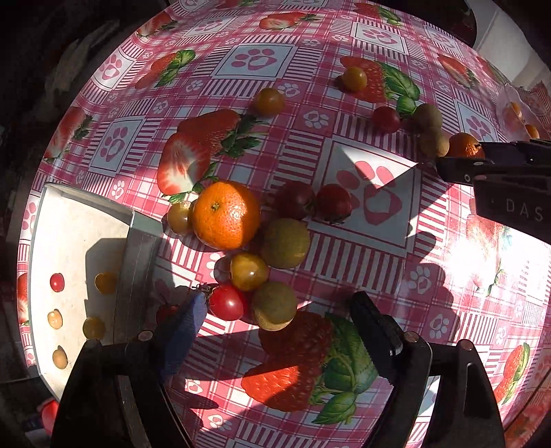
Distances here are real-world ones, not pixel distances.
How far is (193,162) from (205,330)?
0.405 ft

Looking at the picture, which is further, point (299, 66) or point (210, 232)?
point (299, 66)

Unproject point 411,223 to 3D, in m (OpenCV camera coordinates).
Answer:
(0.091, -0.008, 0.124)

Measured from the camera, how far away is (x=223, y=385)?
4.67 inches

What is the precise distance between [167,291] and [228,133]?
12.8 cm

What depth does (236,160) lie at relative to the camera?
14.5cm

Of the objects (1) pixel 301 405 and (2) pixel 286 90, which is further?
(2) pixel 286 90

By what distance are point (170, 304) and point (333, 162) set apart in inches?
5.98

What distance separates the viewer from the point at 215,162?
0.485 feet

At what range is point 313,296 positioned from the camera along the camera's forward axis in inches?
4.88

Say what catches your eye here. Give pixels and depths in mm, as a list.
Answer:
- red tomato (226, 302): 111 mm

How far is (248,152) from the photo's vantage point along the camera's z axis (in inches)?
5.70

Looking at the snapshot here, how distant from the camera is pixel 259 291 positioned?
10.9 cm

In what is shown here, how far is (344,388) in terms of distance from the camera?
10.9cm

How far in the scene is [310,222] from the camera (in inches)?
5.19

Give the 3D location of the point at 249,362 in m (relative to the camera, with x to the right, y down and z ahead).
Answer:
(-0.018, 0.083, 0.120)

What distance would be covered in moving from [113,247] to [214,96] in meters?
0.16

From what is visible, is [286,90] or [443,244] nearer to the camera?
[443,244]
